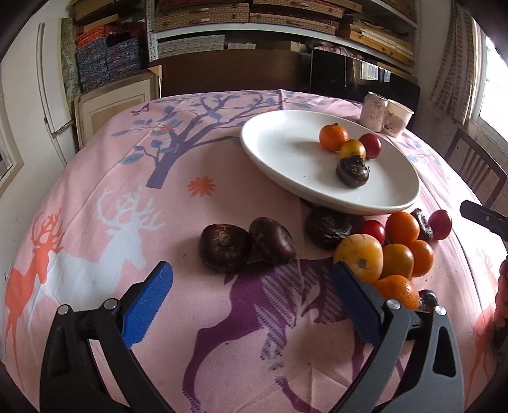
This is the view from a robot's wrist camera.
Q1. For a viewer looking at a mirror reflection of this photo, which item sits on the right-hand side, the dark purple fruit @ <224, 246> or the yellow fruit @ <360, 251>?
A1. the dark purple fruit

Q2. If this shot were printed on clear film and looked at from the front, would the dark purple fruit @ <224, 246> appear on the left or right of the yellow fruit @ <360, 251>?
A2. left

